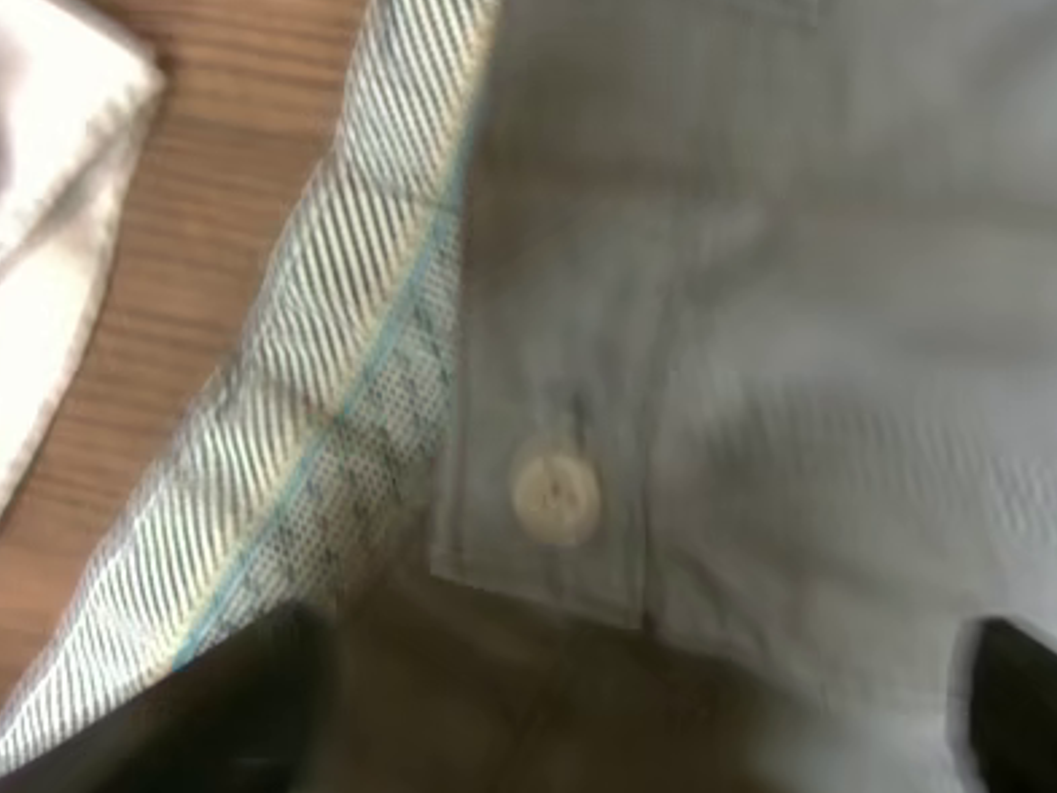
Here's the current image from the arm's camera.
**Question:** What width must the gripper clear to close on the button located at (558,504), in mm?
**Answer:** 15 mm.

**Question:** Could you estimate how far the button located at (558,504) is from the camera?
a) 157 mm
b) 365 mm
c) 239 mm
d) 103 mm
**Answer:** a

